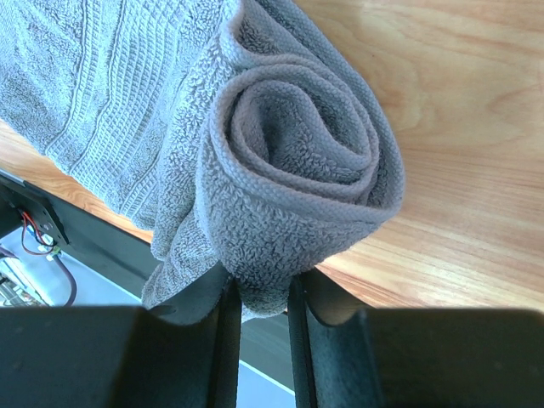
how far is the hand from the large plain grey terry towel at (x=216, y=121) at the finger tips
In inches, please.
3 inches
